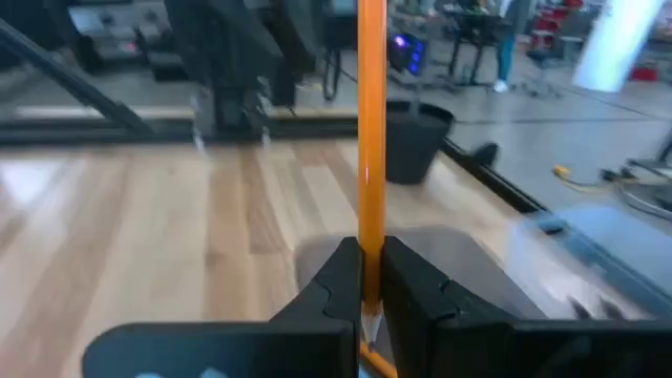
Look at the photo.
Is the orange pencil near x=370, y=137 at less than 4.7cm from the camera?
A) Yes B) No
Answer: B) No
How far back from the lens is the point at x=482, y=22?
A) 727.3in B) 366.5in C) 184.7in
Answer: C) 184.7in
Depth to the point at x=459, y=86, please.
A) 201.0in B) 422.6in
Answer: A) 201.0in
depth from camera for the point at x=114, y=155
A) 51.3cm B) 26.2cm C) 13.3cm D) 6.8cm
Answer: A) 51.3cm
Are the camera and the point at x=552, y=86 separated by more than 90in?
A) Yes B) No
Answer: A) Yes
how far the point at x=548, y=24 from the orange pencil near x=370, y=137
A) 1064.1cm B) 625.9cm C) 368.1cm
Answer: B) 625.9cm
